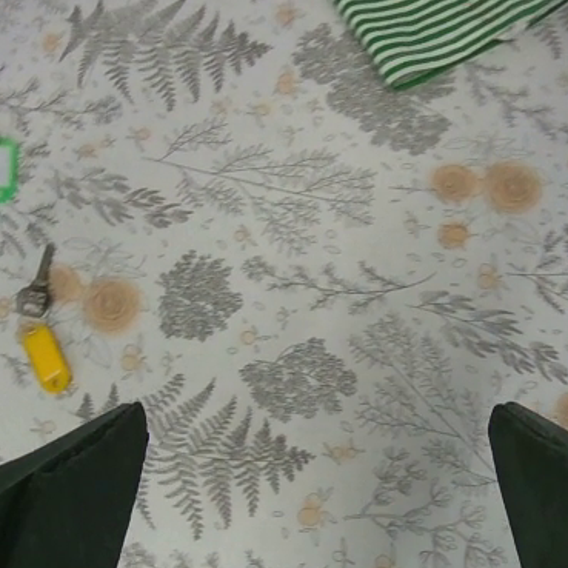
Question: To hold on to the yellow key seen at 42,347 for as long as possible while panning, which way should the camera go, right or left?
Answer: left

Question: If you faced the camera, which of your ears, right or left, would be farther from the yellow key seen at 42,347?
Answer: left

